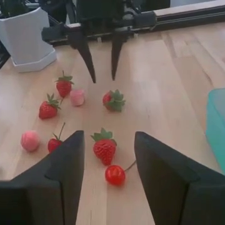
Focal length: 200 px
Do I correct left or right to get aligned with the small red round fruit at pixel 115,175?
Pretty sure it's right.
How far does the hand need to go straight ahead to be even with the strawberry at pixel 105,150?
Approximately 14.6 centimetres.
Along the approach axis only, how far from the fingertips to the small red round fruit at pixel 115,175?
Looks like 11.2 centimetres.
